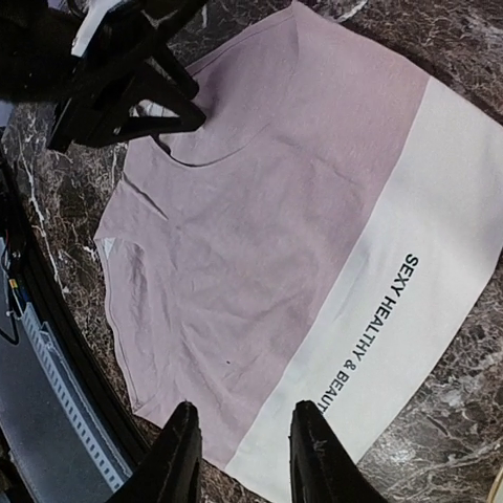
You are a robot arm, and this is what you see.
Query: If the end effector travels 0.08 m straight along where it's pointed, does it stop short of the pink fabric at (224, 254)?
Result: Yes.
Query: left shift needed to align gripper with the pink fabric at (224, 254)?
Result: Yes.
